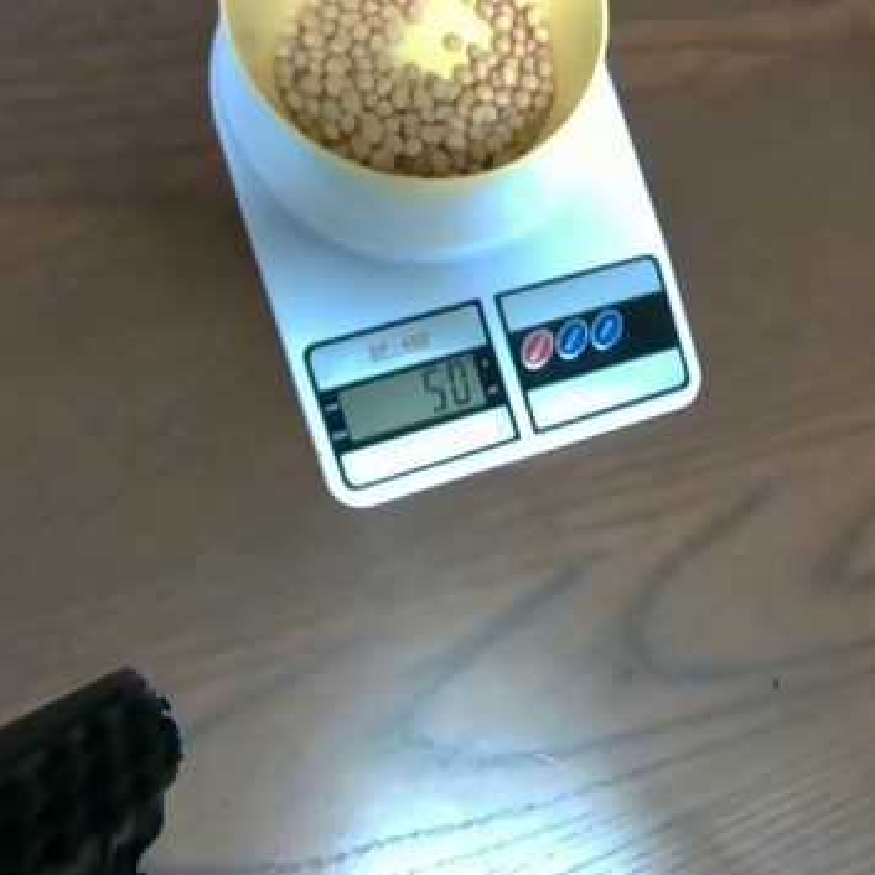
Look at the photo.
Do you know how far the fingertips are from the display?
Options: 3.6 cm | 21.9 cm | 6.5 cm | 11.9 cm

21.9 cm

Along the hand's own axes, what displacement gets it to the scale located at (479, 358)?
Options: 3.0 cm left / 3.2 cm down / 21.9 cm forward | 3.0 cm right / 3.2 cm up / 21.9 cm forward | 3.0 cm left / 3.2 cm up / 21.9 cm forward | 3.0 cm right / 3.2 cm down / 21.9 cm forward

3.0 cm left / 3.2 cm down / 21.9 cm forward

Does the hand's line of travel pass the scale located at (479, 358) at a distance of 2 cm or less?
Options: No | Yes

No

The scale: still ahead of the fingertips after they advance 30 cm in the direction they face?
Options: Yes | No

No

